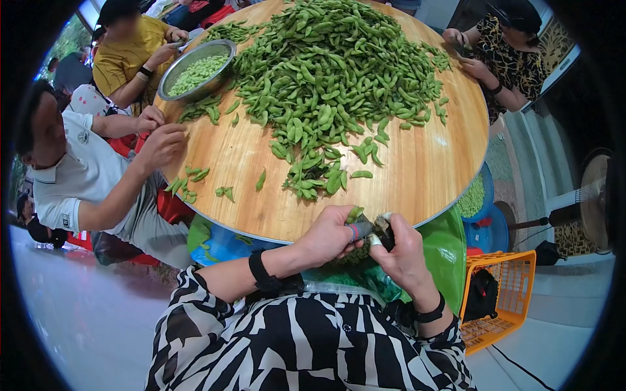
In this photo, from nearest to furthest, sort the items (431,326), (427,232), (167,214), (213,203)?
(431,326), (213,203), (427,232), (167,214)

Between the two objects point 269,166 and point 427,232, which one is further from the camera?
point 427,232

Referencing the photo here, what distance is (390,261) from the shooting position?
26.0 centimetres

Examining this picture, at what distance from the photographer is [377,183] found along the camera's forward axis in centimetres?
37.4

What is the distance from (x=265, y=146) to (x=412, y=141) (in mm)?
318

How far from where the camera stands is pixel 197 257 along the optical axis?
0.440 metres

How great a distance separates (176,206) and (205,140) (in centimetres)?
52.6

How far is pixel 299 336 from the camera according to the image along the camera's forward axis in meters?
0.182

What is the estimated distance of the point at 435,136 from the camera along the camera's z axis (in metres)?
0.392

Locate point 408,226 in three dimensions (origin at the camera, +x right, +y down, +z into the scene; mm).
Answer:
(131, 32, 258)

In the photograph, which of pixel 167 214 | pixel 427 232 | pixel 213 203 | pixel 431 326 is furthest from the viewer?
pixel 167 214

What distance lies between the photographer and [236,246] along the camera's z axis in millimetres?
474

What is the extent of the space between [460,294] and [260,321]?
479 mm

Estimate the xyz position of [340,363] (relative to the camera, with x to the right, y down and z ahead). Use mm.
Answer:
(27, 164, 155)

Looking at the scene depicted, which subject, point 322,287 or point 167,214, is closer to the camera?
point 322,287

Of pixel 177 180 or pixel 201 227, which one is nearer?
pixel 177 180

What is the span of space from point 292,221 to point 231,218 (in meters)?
0.121

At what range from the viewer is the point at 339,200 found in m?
0.368

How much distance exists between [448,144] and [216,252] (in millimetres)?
638

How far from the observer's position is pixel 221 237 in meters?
0.456

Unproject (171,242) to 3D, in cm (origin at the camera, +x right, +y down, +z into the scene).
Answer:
(-50.6, 13.6, 56.4)

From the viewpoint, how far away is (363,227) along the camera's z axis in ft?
0.943

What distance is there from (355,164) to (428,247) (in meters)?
0.295
